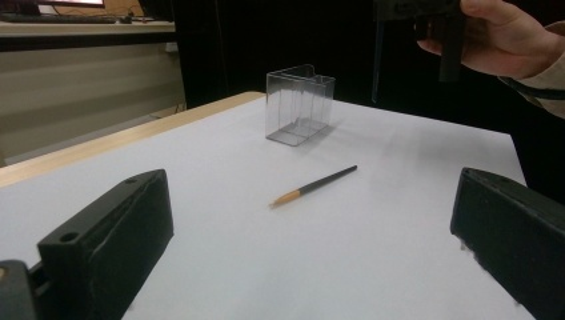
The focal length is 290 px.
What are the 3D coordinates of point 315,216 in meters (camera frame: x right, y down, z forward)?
(0.033, 0.057, 0.294)

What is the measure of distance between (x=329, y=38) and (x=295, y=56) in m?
0.181

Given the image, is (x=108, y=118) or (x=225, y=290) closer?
(x=225, y=290)

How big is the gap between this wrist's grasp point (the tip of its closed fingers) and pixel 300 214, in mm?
190

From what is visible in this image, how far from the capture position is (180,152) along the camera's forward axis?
0.403m

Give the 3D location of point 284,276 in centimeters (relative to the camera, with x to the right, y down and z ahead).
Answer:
(0.1, 9.1, 22.6)

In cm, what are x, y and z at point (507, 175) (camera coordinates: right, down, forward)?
(31.1, 2.1, 39.8)

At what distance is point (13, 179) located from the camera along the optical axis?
35.6 centimetres

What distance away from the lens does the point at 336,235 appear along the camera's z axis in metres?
0.272

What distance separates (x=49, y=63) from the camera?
1.215 meters

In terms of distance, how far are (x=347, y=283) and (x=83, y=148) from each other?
0.425 metres

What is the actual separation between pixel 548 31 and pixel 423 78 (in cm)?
62.5

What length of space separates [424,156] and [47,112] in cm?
150.9

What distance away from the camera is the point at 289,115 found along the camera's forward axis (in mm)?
425

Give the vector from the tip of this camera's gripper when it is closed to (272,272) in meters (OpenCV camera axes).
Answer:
(-0.018, 0.082, 0.115)

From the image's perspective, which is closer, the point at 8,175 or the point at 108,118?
the point at 8,175

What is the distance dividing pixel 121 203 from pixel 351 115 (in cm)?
56.1

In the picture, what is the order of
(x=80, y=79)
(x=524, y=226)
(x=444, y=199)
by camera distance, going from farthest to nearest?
1. (x=80, y=79)
2. (x=444, y=199)
3. (x=524, y=226)

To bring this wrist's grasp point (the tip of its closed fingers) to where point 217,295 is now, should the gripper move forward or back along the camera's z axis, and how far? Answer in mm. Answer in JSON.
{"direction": "forward", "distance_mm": 94}

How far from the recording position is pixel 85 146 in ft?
1.456

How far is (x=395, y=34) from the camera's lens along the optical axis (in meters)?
0.942

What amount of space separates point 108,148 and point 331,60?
904 mm

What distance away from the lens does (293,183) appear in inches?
13.75

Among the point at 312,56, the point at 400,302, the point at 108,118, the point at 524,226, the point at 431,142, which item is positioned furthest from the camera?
the point at 108,118

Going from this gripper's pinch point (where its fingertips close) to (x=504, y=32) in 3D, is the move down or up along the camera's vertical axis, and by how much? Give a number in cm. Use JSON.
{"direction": "up", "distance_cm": 15.2}

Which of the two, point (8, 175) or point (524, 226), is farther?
point (8, 175)

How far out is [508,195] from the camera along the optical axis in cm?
7.1
